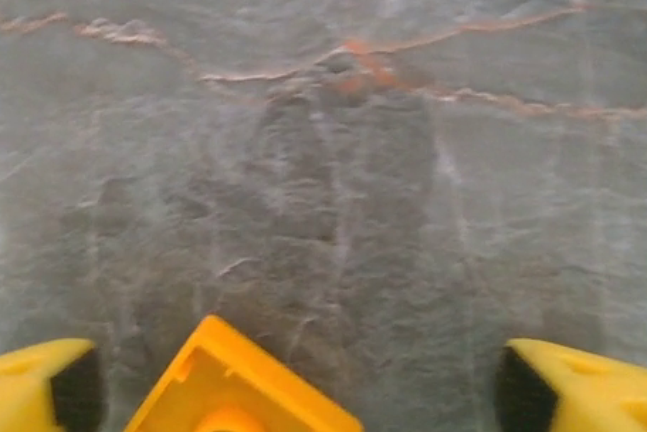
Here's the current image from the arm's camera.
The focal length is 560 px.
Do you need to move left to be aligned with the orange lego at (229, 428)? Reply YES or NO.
YES
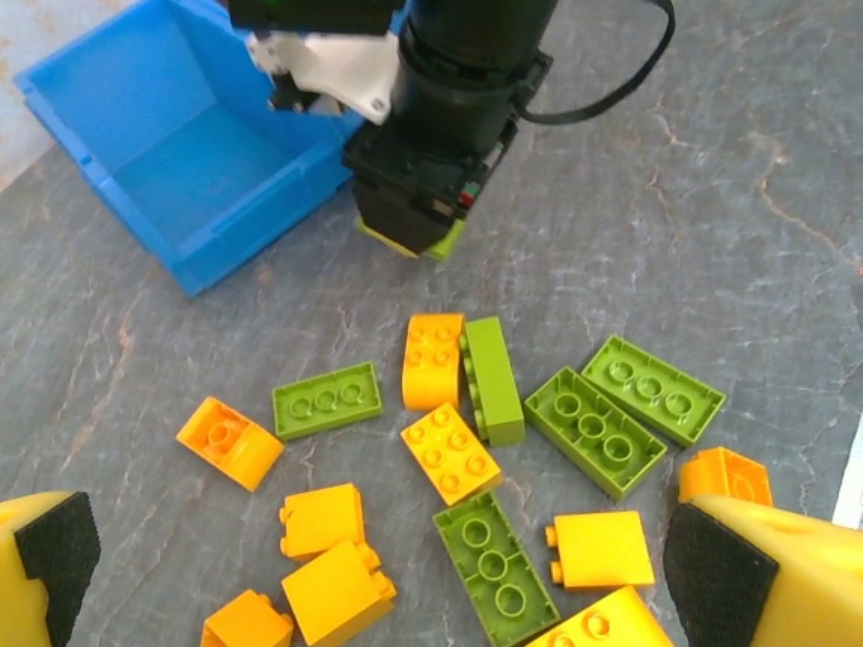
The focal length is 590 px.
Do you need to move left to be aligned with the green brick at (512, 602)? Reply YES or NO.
NO
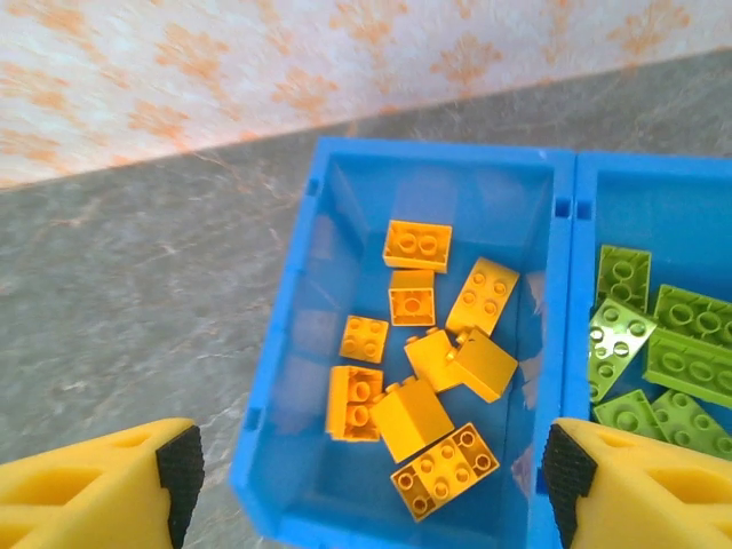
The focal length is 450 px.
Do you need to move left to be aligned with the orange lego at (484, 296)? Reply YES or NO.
NO
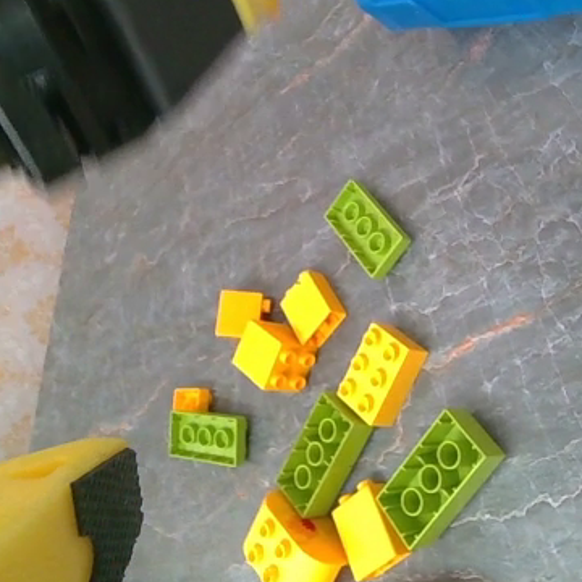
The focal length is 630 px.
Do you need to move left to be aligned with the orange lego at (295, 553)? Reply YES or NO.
YES
